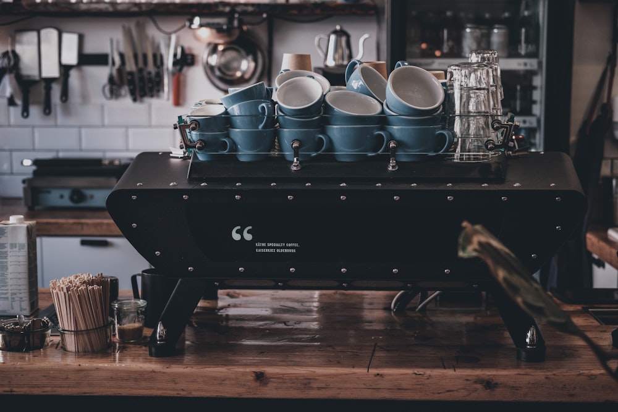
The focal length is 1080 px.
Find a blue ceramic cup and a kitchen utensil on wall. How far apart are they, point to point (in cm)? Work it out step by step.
Blue ceramic cup: pixel (419, 141), depth ≈ 179.0 cm
Kitchen utensil on wall: pixel (49, 63), depth ≈ 380.6 cm
Offset across the image ≈ 116.9 cm
Depth offset = 380.6 - 179.0 = 201.6 cm
Straight-line distance = √(offset across the image² + depth offset²) = √(116.9² + 201.6²) = 233.0 cm
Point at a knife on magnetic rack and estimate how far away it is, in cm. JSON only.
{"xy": [130, 63], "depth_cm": 377.8}
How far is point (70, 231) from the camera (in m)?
3.238
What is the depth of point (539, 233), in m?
1.779
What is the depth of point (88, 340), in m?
1.846
